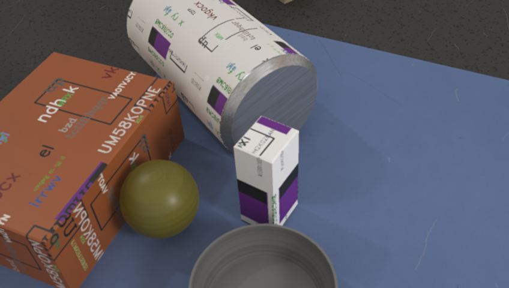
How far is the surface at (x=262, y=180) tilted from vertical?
approximately 0 degrees

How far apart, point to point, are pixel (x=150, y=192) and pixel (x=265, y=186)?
approximately 0.05 m

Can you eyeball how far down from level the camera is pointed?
approximately 46 degrees

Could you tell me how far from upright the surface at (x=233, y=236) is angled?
approximately 12 degrees

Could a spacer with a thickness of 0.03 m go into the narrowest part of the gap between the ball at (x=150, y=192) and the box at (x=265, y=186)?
no

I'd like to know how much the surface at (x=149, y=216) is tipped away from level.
approximately 63 degrees

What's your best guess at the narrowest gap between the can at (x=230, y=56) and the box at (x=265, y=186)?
approximately 0.02 m

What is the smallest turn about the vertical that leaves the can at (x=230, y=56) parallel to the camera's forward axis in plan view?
approximately 32 degrees

